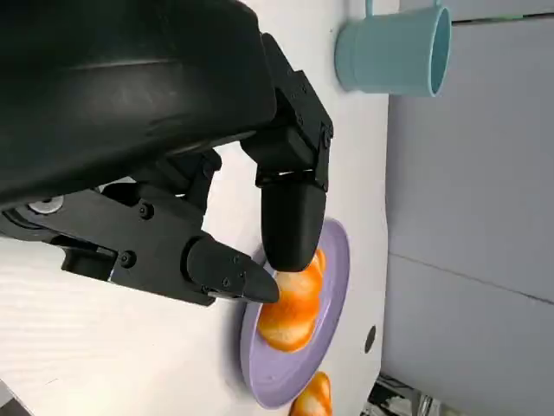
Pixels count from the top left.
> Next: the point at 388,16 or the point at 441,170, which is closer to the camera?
The point at 388,16
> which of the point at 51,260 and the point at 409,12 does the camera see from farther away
The point at 409,12
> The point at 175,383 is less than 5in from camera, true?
No
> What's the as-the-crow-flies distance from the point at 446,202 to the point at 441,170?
2.2in
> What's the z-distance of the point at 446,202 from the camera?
22.0in
